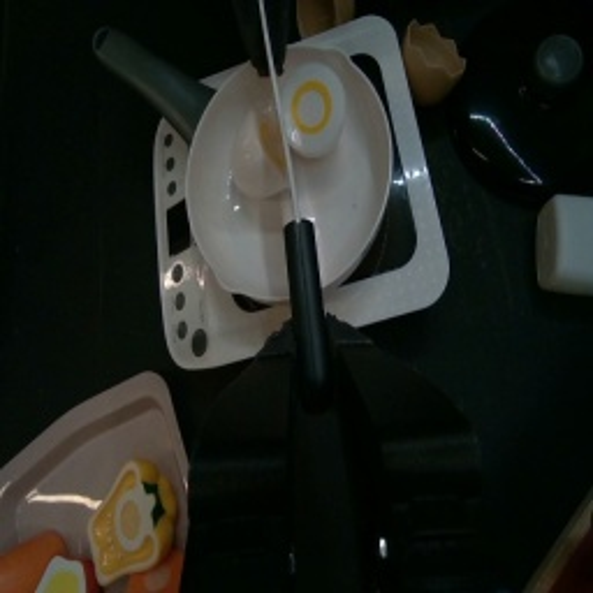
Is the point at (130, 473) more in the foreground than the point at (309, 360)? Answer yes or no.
no

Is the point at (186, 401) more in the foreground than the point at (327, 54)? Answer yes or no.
no

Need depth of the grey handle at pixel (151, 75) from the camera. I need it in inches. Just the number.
8.4

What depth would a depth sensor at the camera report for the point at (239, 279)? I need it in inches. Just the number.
7.6

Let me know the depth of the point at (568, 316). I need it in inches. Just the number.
8.2

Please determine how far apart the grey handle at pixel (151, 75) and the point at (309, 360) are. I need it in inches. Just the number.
6.9

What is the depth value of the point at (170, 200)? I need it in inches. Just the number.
9.5

